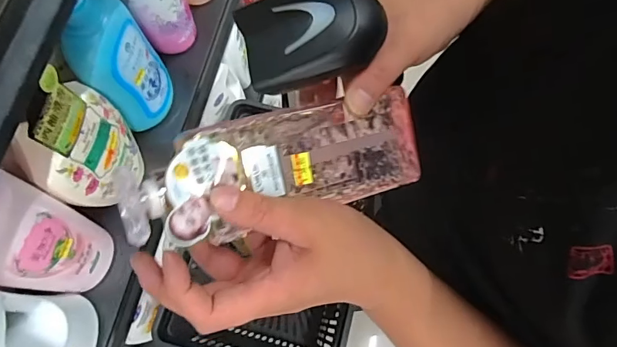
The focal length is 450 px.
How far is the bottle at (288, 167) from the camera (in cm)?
32.2
